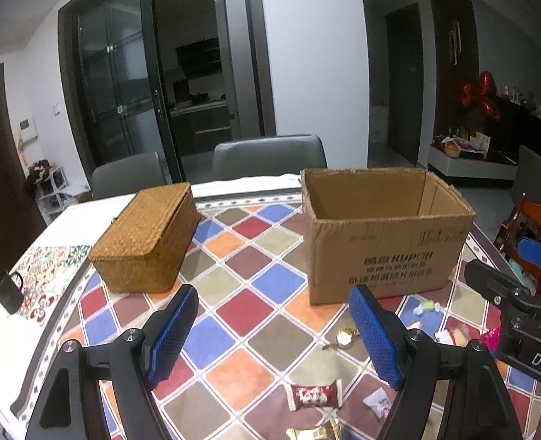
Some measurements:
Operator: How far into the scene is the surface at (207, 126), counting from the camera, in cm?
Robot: ~312.3 cm.
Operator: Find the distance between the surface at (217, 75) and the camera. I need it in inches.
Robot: ~116.9 in.
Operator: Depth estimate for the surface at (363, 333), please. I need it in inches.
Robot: ~3.6 in.
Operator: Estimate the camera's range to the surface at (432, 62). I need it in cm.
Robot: ~159.8 cm.
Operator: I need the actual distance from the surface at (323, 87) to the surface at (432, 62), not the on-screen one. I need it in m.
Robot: ~1.643 m.
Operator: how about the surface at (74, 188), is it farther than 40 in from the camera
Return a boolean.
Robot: True
